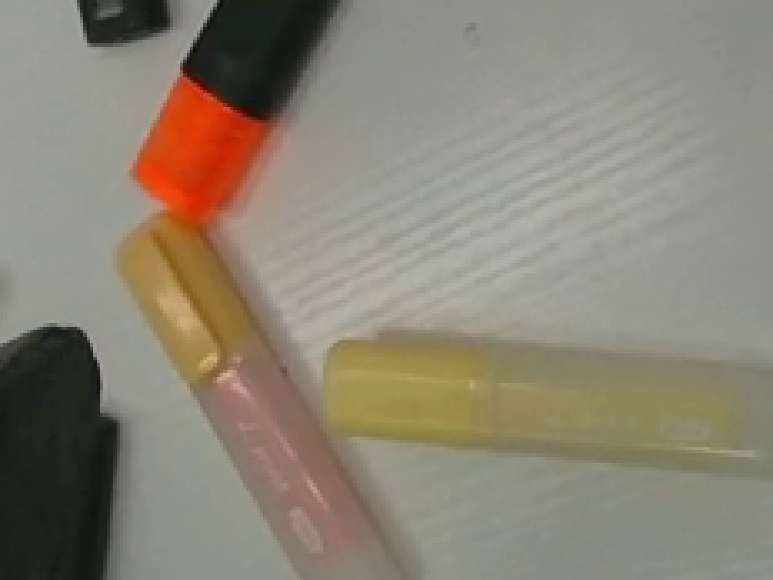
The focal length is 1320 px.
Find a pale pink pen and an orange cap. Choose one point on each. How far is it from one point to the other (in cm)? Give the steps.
Pale pink pen: at (181, 285), depth ≈ 33.9 cm
Orange cap: at (201, 145), depth ≈ 33.6 cm
Offset in the image plane ≈ 3.6 cm
Depth offset = 33.9 − 33.6 = 0.3 cm
Straight-line distance = √(offset in the image plane² + depth offset²) = √(3.6² + 0.3²) = 3.6 cm
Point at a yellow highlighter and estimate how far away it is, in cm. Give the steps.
Location: (411, 388)
Edges: (568, 454), (579, 351)
Size in pixels = √((579 − 568)² + (454 − 351)²) = 104 px
Real size ≈ 2.4 cm
Distance from the camera = focal length × real size / size in pixels = 1320 × 2.4 / 104 = 30.5 cm
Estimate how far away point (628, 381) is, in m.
0.300
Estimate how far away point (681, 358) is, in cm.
30.7
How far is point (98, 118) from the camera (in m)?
0.365
